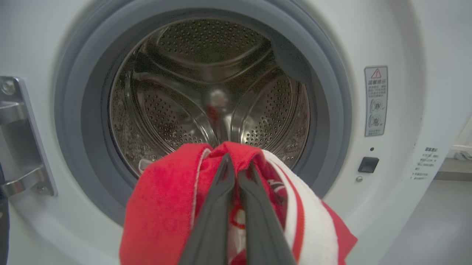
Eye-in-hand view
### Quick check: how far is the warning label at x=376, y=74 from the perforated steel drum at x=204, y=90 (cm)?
42.6 cm or so.

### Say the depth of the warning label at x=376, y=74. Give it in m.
Its depth is about 0.186 m.

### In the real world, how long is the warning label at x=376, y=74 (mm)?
Best guess, 80 mm.

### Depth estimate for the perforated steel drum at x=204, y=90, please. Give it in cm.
The depth is 52.7 cm.

